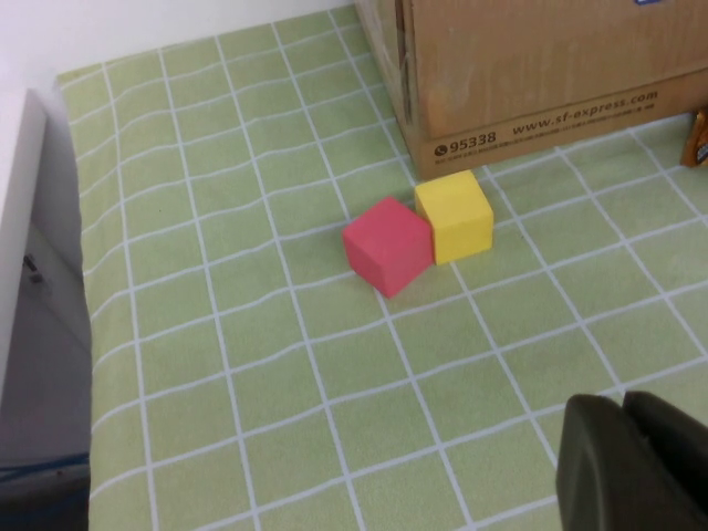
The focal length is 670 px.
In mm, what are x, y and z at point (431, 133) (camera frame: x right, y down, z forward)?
(52, -91, 427)

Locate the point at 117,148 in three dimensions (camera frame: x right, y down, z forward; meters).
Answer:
(-0.186, -0.101, 0.540)

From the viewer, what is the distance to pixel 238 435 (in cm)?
37.0

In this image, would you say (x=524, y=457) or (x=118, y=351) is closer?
(x=524, y=457)

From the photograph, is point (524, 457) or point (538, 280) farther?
point (538, 280)

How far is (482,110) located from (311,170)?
0.443 ft

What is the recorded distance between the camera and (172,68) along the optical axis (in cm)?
59.3

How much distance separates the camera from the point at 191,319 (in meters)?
0.422

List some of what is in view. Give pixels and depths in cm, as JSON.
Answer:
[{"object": "red cube", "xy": [387, 247], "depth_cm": 38.9}, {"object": "yellow cube", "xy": [454, 216], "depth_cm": 39.6}]

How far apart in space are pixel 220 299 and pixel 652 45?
0.308 m

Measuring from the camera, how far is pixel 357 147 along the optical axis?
50.0cm

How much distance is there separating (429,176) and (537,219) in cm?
7.9

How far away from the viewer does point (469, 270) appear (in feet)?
1.371

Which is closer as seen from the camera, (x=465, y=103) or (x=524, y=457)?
(x=524, y=457)

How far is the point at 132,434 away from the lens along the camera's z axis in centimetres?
37.9

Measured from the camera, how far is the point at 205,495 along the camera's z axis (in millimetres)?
352

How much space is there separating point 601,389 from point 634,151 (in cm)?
18.8

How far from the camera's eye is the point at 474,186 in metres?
0.408
